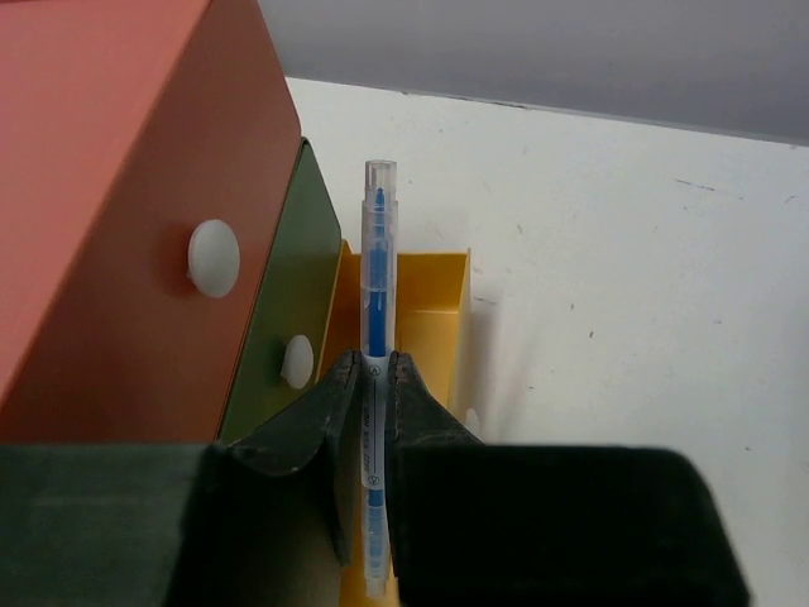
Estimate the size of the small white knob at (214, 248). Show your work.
Actual size ≈ 2.1 cm
Opposite edges: (214, 219), (214, 296)
Apparent size = 296 - 219 = 77 px
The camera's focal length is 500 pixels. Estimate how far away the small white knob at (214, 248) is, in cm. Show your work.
Depth = focal length · actual size / apparent size = 500 · 2.1 / 77 = 13.6 cm
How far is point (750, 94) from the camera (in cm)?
38.6
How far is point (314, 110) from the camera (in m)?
0.455
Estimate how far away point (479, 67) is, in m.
0.453
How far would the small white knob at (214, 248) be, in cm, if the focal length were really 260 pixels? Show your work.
Depth = focal length · actual size / apparent size = 260 · 2.1 / 77 = 7.1 cm
